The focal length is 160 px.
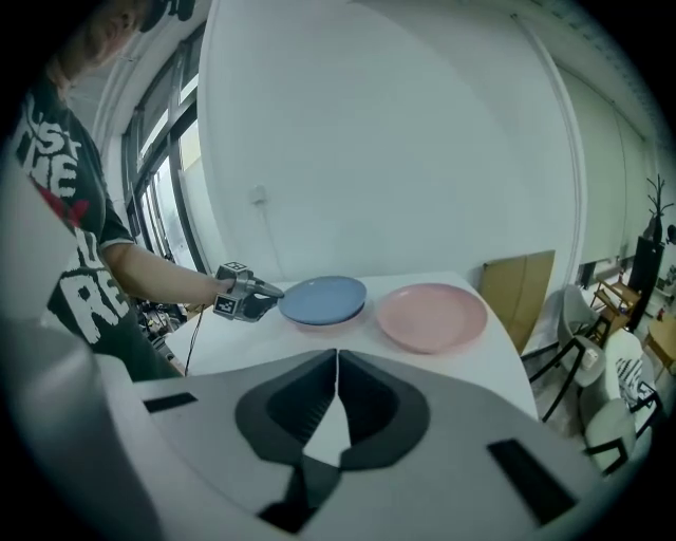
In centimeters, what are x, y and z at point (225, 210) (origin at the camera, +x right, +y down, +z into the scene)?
(-71.8, -37.4, 84.5)

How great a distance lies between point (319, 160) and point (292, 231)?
38.4 centimetres

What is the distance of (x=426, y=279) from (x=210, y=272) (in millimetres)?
2067

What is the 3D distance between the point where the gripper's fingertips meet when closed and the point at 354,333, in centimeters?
32.4

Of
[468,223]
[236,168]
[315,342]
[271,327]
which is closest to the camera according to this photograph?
[315,342]

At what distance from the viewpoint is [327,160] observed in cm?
64.7

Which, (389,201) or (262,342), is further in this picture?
(389,201)

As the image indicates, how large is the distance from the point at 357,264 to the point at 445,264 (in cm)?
44.6

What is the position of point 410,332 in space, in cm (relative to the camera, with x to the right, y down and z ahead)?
(16.2, 14.3, 33.5)

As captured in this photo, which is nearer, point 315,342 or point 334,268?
point 315,342

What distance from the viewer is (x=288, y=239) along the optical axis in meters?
0.83

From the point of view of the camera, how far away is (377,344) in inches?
13.88

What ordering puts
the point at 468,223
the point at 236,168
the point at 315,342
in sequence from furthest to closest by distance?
the point at 236,168 → the point at 468,223 → the point at 315,342

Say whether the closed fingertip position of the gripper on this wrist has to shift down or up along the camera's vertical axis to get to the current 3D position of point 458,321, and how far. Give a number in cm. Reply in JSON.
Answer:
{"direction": "down", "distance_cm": 7.1}

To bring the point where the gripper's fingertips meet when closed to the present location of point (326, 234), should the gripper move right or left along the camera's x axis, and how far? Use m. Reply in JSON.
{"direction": "left", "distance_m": 0.057}

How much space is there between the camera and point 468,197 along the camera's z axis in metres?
0.58

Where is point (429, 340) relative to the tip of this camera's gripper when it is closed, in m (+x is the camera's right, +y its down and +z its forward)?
(0.201, 0.100, 0.197)

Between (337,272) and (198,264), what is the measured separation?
5.717 ft

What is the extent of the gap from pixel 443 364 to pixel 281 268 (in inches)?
34.75

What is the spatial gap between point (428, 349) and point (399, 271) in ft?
1.75

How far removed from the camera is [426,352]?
290 millimetres

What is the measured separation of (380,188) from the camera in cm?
65.3

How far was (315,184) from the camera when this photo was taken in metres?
0.70

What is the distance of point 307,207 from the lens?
751mm

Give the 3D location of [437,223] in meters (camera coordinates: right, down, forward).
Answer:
(0.452, -0.216, 0.654)

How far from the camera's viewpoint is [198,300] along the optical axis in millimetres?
306

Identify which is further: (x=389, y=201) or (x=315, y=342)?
(x=389, y=201)
